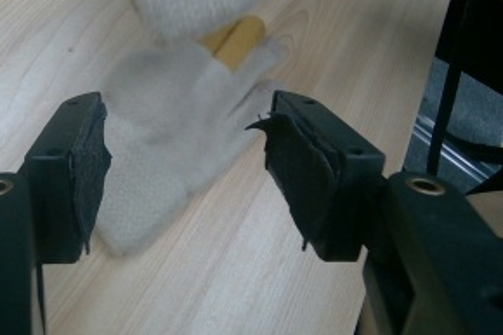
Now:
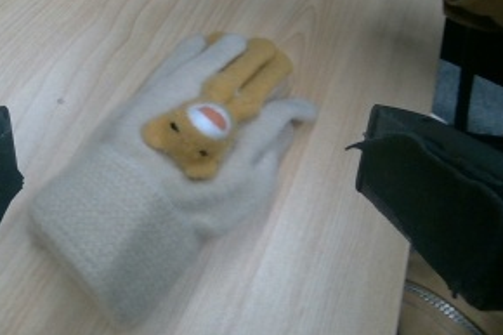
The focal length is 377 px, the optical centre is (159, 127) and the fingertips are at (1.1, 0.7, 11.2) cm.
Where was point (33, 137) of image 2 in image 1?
[44, 80]
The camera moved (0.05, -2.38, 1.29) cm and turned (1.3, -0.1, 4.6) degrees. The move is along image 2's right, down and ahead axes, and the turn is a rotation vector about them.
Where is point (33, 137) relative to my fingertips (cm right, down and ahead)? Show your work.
Same point in image 1: (44, 80)
Lens distortion: small
With the camera's turn undone = (44, 80) rotated by (-1.3, 0.1, -4.6) degrees = (42, 98)
Shift in y = 98 - 137 = -39 px
Pixels from centre = 98 - 127 = -29 px
Depth = (focal length * move down - pixels from centre * move ahead) / shift = (377 * (-2.38) - (-29) * 1.29) / (-39) = (-897.26 - (-37.41)) / (-39) = -859.85 / (-39) = 22.0 cm
Right of the camera = (x - centre x) * depth / focal length = (33 - 159) * 22.0 / 377 = -7.4 cm
Down from the camera = (y - centre y) * depth / focal length = (137 - 127) * 22.0 / 377 = 0.6 cm
Offset = (right, down, depth) - fingertips = (-7.4, 0.6, 22.0) - (1.1, 0.7, 11.2) = (-8.5, -0.1, 10.8) cm
Would the fingertips close on that exact spot? no
